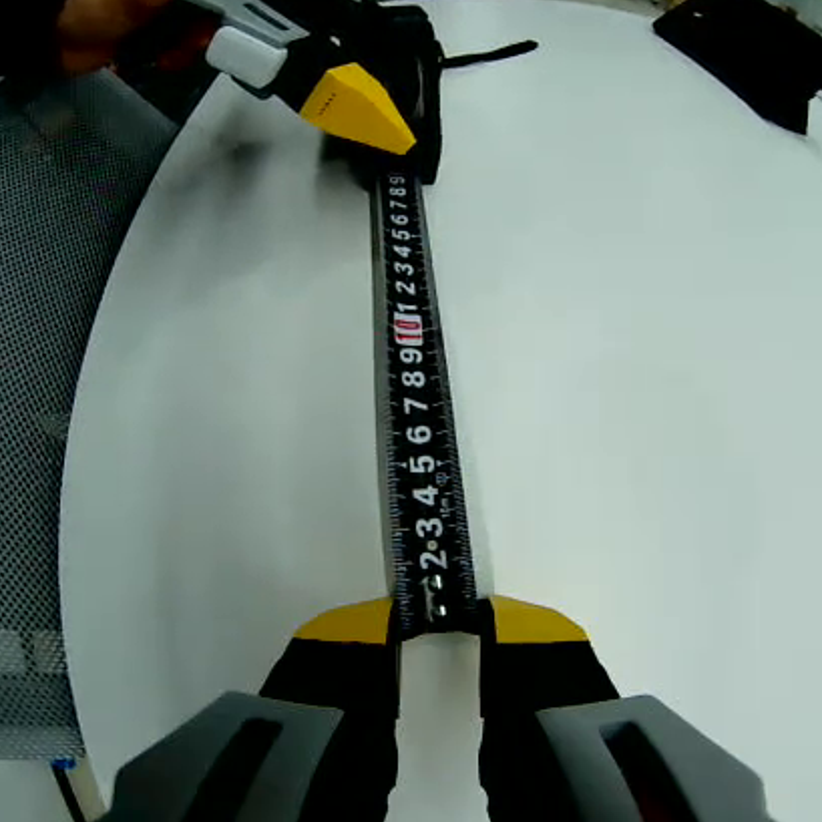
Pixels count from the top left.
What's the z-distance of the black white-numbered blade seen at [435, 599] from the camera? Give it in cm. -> 10.5
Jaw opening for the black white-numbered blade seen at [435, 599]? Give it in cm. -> 2.2
